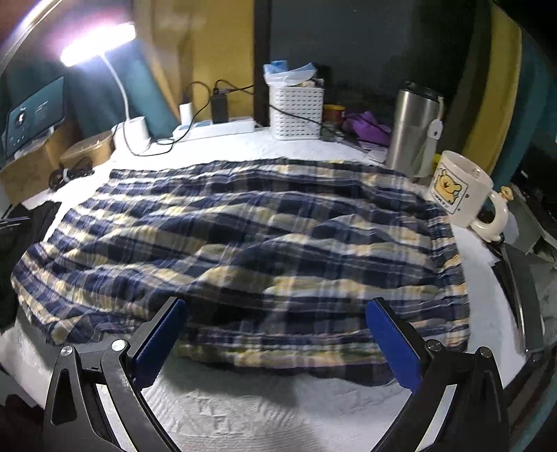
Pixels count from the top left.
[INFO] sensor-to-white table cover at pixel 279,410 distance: 11.0 centimeters
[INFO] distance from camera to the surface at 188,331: 13.2 centimeters
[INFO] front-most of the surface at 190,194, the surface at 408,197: The surface at 408,197
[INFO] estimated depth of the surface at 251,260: 15.3 centimeters
